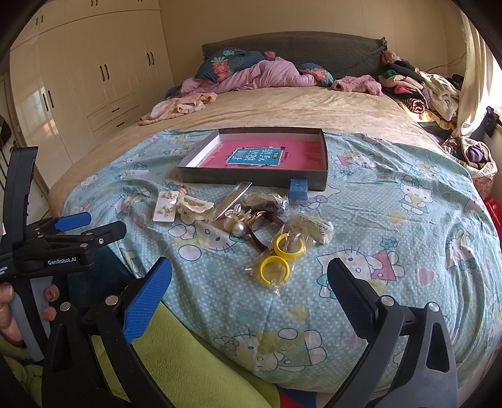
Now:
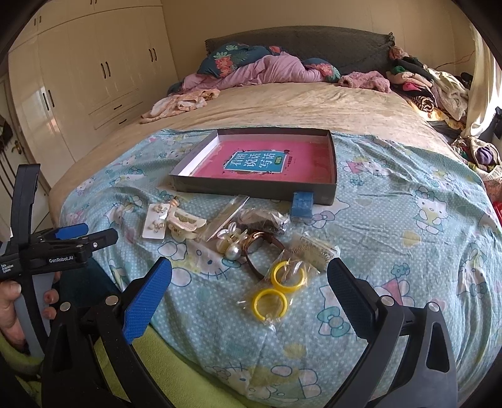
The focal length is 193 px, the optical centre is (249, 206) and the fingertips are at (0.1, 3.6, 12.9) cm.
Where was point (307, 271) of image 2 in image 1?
[305, 240]
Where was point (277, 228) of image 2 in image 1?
[277, 206]
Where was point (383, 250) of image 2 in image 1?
[372, 226]
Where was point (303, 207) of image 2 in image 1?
[299, 190]
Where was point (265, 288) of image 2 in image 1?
[269, 255]
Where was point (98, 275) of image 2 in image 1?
[108, 258]
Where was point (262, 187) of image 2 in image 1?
[262, 176]
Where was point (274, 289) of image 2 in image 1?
[277, 256]
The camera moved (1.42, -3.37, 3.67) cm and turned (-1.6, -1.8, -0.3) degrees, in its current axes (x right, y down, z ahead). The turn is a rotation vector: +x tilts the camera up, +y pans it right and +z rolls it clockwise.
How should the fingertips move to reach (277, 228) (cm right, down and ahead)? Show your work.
In image 1: (277, 206)
Lens distortion: small
With the camera's turn undone = (277, 206) rotated by (1.6, 1.8, 0.3) degrees = (283, 201)
Shift in y = 201 − 228 = -27 px
Pixels from centre = 201 − 206 = -5 px
Depth = (focal length × move down − pixels from centre × move ahead) ÷ shift = (193 × (-3.37) − (-5) × 3.67) ÷ (-27) = (-650.41 − (-18.35)) ÷ (-27) = -632.06 ÷ (-27) = 23.4 cm
Right of the camera = (x − centre x) × depth ÷ focal length = (277 − 249) × 23.4 ÷ 193 = 3.4 cm
Down from the camera = (y − centre y) × depth ÷ focal length = (228 − 206) × 23.4 ÷ 193 = 2.7 cm
Offset = (right, down, depth) − fingertips = (3.4, 2.7, 23.4) − (0.1, 3.6, 12.9) = (3.3, -0.9, 10.5) cm
Between the fingers? no
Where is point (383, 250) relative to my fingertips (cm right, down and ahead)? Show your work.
In image 1: (372, 226)
Lens distortion: too large to triangulate
Depth ≈ 20.5 cm
Right of the camera ≈ 17.8 cm
Down from the camera ≈ 5.9 cm
Offset = (right, down, depth) − fingertips = (17.8, 5.9, 20.5) − (0.1, 3.6, 12.9) = (17.7, 2.3, 7.6) cm
Between the fingers? no
